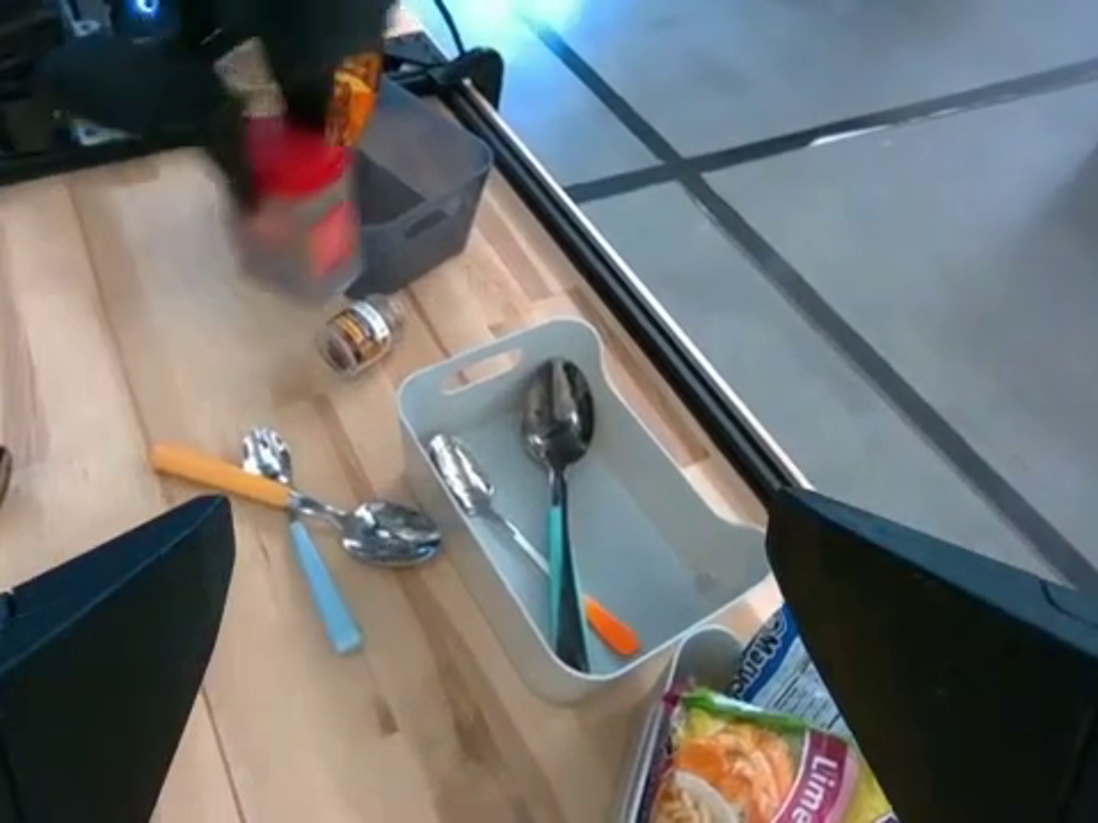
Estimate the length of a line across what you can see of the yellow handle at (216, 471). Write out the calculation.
Real span ≈ 9.3 cm
Opposite edges: (149, 451), (289, 494)
Span in pixels = √((289 - 149)² + (494 - 451)²) = 146 px
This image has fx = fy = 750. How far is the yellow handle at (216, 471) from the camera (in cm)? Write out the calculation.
Depth = focal length × real span / span in pixels = 750 × 9.3 / 146 = 47.8 cm
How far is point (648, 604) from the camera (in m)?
0.44
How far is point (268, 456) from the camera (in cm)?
46.3
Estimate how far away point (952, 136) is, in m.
2.31
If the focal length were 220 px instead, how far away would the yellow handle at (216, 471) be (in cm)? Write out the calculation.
Depth = focal length × real span / span in pixels = 220 × 9.3 / 146 = 14.0 cm
